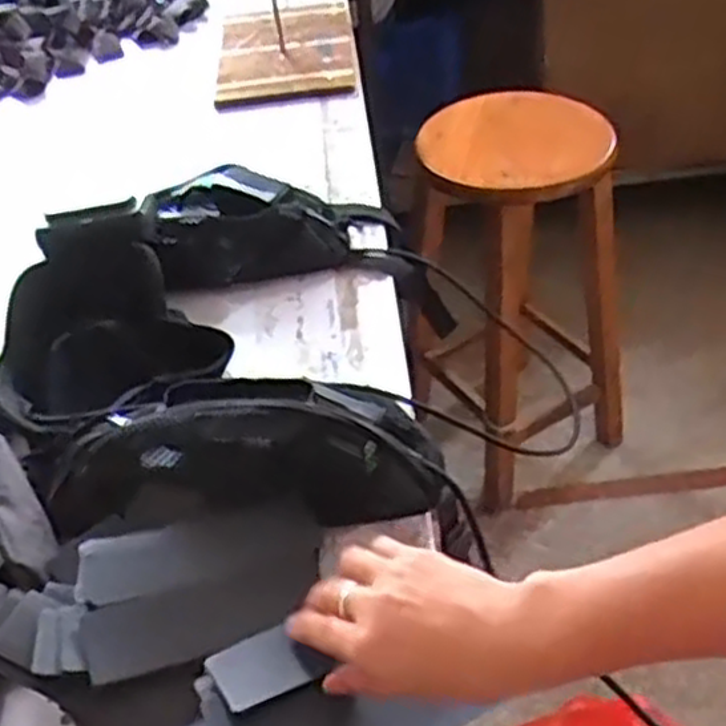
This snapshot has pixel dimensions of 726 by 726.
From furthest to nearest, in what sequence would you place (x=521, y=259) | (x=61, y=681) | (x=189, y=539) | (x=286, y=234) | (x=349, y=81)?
(x=521, y=259)
(x=349, y=81)
(x=286, y=234)
(x=189, y=539)
(x=61, y=681)

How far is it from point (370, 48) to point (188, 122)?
2.521 feet

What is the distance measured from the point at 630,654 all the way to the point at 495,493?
1193mm

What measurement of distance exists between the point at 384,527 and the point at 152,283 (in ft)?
1.02

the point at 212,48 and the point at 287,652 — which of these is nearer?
the point at 287,652

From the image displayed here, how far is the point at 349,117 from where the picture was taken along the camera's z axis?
43.37 inches

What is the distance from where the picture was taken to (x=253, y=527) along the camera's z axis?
621mm

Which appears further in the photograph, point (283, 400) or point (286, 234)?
point (286, 234)

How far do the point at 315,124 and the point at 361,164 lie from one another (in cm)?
13.4

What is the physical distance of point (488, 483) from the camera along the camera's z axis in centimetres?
165.0

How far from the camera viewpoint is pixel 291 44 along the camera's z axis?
49.14 inches

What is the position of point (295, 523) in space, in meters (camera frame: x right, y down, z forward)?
(-0.046, 0.109, 0.642)

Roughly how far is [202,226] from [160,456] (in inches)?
11.56

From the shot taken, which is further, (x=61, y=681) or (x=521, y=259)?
(x=521, y=259)

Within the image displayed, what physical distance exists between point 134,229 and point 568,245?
857 mm

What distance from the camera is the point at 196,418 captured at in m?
0.63

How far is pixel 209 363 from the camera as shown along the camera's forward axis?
2.556 feet

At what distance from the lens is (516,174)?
1.25 m

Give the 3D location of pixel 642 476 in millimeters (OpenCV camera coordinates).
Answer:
(501, 203, 1680)

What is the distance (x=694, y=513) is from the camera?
1.55m

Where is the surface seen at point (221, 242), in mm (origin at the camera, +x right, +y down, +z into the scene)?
(-134, -114, 869)

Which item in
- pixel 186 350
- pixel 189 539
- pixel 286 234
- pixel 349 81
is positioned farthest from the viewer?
pixel 349 81

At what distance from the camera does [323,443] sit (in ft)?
2.08
